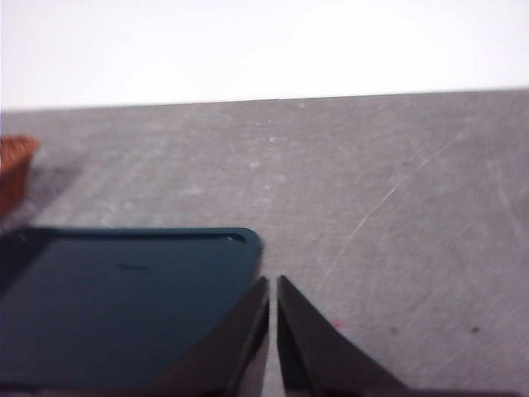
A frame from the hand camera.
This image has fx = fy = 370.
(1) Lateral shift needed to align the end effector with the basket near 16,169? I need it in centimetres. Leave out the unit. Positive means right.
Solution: -27.8
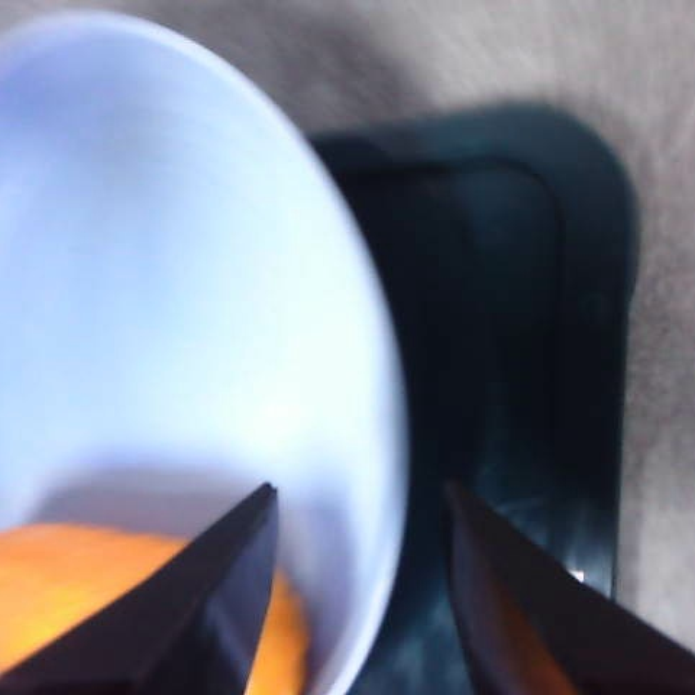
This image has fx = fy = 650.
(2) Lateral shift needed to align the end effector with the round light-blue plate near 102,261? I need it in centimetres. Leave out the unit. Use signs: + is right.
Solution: -8.2
